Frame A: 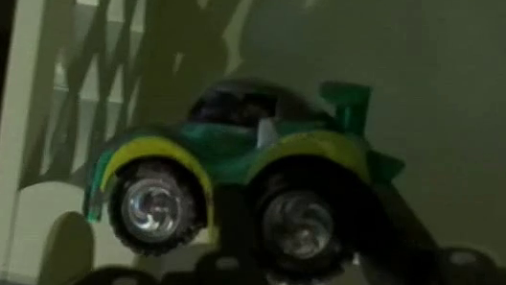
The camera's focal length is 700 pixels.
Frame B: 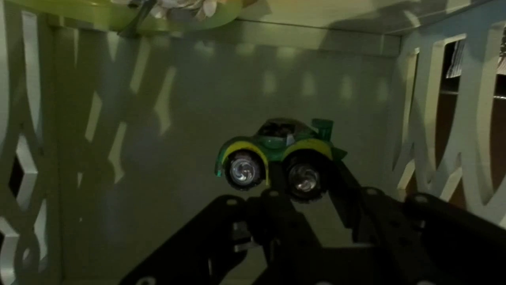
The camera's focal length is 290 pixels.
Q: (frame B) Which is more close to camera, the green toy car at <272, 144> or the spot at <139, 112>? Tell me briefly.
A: The nearer one is the green toy car at <272, 144>.
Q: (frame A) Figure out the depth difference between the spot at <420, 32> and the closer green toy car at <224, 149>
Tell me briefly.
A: My estimate is 33.4 centimetres.
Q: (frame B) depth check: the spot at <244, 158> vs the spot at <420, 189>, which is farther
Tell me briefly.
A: It would be the spot at <420, 189>.
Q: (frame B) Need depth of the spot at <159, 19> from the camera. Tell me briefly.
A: Close to 26.2 centimetres.
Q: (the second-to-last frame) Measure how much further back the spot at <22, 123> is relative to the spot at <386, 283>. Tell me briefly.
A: It's 13.6 centimetres farther away.
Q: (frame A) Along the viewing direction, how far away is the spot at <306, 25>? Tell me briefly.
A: About 51.1 centimetres from the camera.
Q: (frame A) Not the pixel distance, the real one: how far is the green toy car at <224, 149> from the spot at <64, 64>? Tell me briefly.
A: Around 17.7 centimetres.
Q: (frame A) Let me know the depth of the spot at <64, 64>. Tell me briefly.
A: 32.6 centimetres or so.
